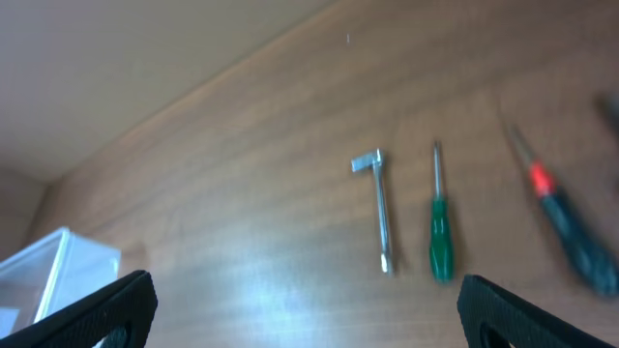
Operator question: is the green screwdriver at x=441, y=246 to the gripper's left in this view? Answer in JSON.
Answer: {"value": false}
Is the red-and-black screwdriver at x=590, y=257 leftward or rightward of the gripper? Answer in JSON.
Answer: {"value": "right"}
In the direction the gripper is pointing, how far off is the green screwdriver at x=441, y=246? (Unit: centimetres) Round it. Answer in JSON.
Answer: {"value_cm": 14}
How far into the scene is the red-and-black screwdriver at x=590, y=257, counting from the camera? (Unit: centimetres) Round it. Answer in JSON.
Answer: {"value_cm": 20}
